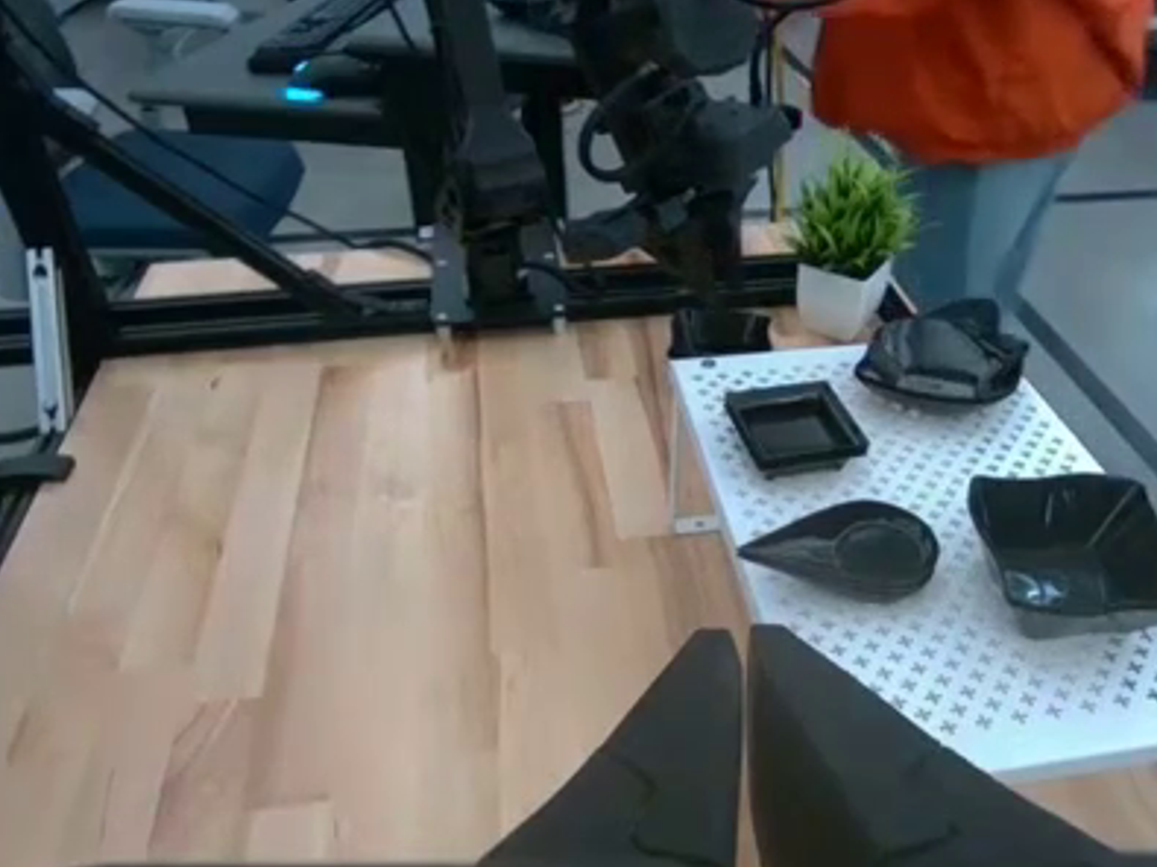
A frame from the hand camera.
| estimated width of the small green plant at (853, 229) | 4.1 in |
